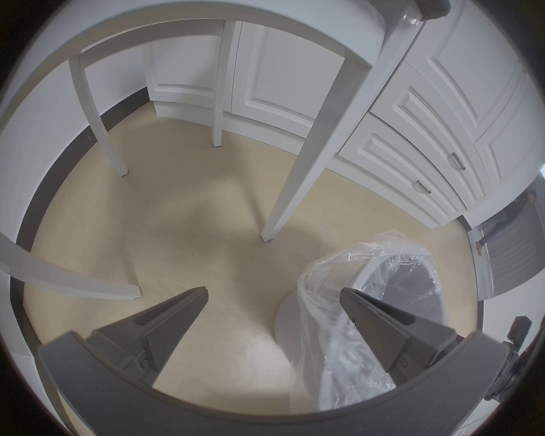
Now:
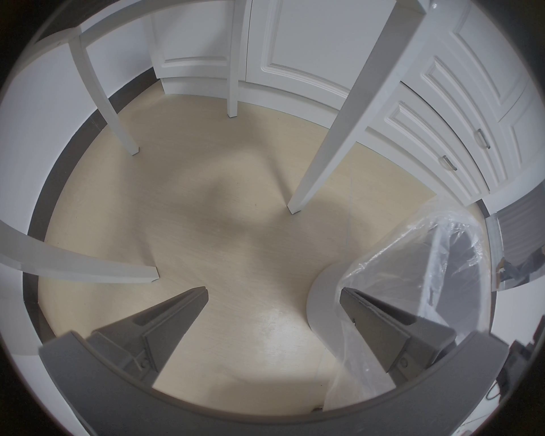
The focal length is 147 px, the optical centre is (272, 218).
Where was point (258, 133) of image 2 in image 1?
[239, 163]
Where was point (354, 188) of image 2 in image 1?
[326, 216]
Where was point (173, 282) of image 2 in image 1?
[154, 300]
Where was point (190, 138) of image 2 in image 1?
[176, 165]
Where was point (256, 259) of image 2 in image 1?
[230, 283]
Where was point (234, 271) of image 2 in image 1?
[209, 293]
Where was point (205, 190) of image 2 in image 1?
[186, 216]
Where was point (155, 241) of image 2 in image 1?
[139, 261]
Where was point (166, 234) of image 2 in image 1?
[149, 256]
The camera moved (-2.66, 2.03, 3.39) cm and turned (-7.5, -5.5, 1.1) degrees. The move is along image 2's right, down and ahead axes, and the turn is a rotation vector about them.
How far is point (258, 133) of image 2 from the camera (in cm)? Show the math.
In image 1: (239, 163)
Lens distortion: too large to triangulate
Depth by eye ~ 39.9 cm
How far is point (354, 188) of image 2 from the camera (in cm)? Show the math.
In image 1: (326, 216)
Lens distortion: too large to triangulate
Depth by eye ~ 38.5 cm
